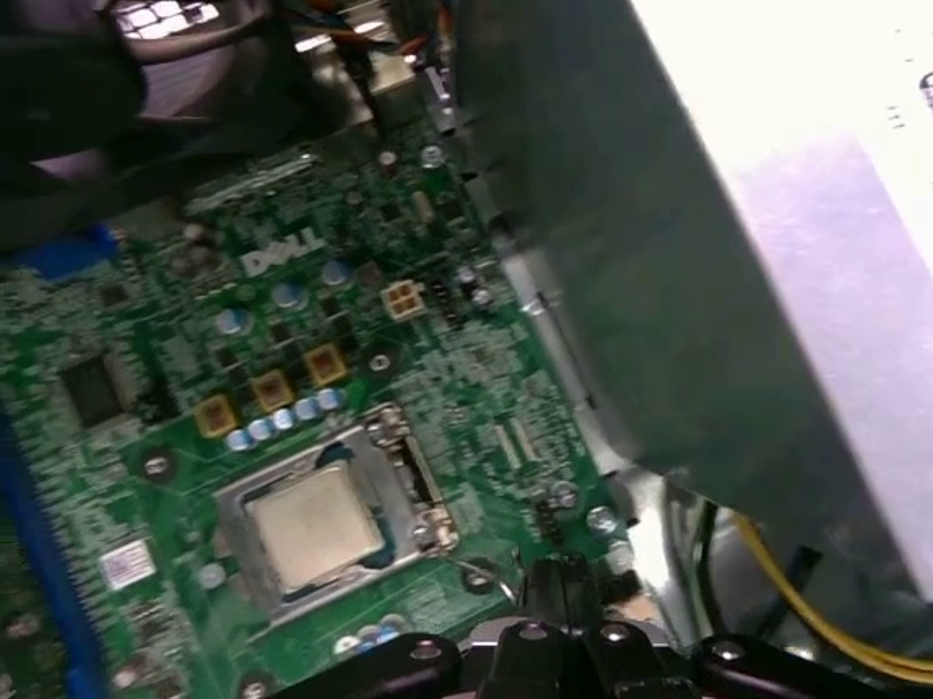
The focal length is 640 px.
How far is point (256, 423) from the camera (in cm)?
19.5
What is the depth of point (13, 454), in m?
0.19
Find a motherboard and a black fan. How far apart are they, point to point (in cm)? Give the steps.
Motherboard: at (298, 439), depth ≈ 20.3 cm
Black fan: at (114, 121), depth ≈ 12.4 cm
Offset across the image ≈ 7.7 cm
Depth offset = 20.3 − 12.4 = 7.9 cm
Total distance = √(offset across the image² + depth offset²) = √(7.7² + 7.9²) = 11.0 cm
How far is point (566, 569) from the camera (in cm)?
14.7
